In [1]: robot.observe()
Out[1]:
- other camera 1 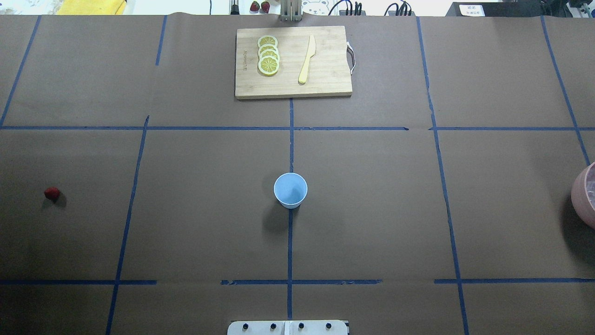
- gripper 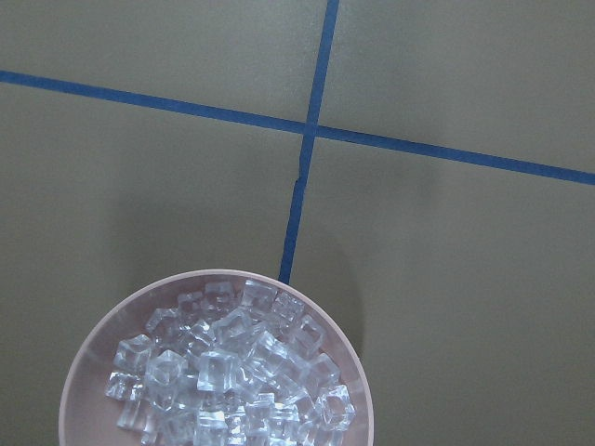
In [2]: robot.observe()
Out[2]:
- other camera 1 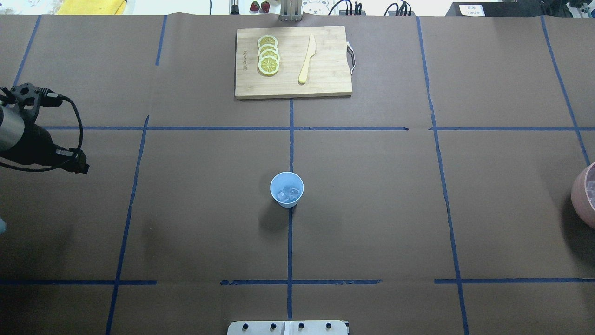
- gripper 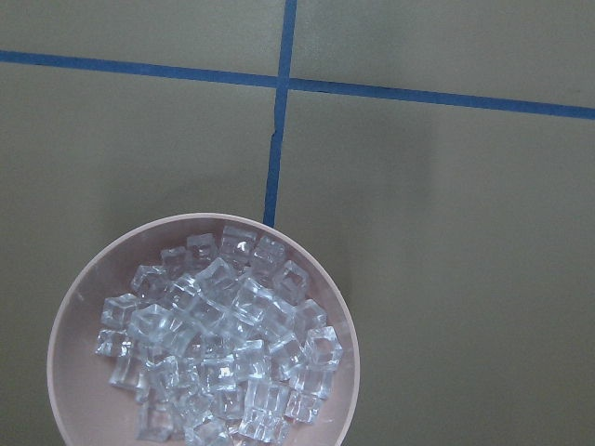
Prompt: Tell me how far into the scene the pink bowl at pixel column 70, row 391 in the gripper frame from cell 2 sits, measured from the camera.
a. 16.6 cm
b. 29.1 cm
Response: b

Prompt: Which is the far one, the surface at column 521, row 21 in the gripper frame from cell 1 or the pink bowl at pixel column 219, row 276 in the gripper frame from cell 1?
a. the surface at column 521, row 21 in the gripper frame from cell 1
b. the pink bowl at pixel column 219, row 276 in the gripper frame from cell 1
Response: a

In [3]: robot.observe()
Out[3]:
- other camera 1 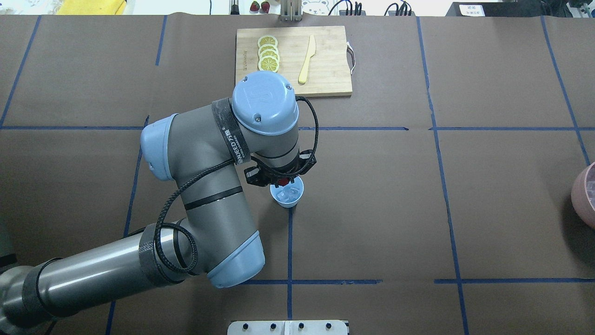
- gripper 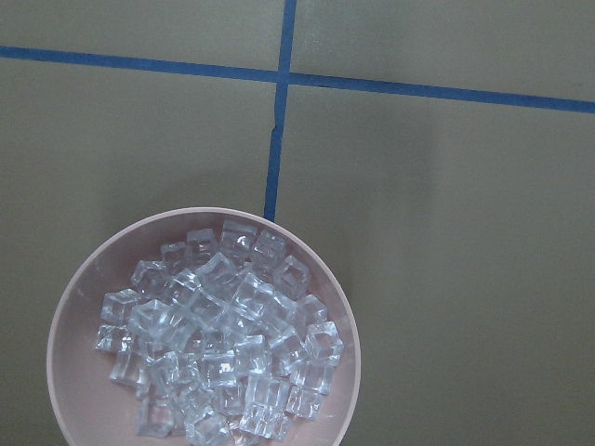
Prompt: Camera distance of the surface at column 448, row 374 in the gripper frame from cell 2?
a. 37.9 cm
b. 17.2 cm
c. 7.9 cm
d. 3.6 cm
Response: a

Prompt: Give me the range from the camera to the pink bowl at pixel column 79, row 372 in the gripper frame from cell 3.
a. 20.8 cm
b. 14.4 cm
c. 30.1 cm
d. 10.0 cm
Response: c

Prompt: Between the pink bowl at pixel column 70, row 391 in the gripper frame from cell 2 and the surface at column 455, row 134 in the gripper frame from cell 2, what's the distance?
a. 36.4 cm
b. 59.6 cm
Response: a

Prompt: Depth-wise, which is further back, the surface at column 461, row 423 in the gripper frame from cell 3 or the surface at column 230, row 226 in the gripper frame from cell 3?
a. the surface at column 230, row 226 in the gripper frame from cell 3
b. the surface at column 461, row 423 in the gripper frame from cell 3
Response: b

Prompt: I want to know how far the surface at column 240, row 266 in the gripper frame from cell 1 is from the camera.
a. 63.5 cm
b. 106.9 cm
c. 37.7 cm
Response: c

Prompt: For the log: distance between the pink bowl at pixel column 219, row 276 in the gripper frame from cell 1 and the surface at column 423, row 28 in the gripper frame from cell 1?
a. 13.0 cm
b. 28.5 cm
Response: b

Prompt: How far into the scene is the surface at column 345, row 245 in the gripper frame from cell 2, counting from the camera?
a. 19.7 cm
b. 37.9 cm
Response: b

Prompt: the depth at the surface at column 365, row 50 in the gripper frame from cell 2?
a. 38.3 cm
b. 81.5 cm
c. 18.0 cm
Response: a

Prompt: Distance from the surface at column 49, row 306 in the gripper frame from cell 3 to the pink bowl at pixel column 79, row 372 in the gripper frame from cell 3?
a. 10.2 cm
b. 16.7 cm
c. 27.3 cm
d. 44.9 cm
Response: a

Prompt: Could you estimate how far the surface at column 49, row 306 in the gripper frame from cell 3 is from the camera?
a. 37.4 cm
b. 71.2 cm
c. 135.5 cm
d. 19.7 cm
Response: a

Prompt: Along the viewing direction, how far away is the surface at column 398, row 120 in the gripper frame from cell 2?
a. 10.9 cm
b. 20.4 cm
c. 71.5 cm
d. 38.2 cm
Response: d

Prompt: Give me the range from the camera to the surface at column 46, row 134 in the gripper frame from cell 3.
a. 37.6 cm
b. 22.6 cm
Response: a

